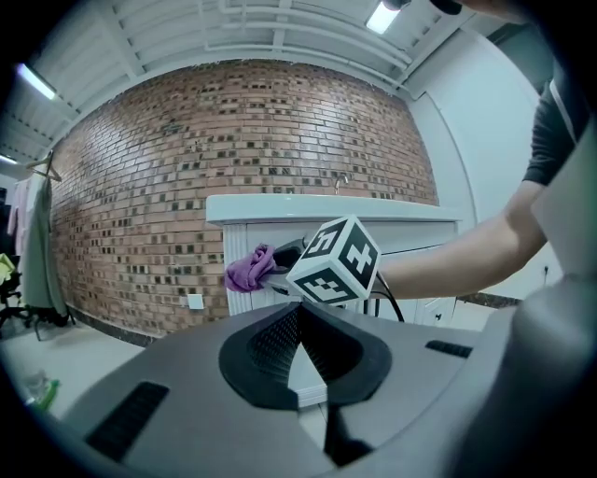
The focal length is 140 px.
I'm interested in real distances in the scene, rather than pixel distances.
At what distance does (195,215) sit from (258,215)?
2.132ft

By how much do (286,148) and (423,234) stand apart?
838 millimetres

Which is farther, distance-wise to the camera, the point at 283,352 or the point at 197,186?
the point at 197,186

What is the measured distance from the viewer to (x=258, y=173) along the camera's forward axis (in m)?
0.75

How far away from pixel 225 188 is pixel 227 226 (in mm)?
556

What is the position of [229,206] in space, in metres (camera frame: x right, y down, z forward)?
(-0.124, -0.051, 0.237)

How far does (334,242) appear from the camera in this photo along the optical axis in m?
0.13

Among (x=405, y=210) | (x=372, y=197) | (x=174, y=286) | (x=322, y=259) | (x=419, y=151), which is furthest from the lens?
(x=419, y=151)

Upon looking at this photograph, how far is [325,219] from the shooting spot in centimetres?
30.3

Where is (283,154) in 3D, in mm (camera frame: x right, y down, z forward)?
(-94, -488, 785)

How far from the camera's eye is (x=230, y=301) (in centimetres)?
27.0

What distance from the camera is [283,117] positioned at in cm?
79.6

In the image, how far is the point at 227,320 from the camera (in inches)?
2.87

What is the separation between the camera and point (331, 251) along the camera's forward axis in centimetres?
11.9

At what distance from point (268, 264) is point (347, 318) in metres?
0.18

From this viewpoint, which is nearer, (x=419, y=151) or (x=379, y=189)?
(x=379, y=189)

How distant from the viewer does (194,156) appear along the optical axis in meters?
0.67
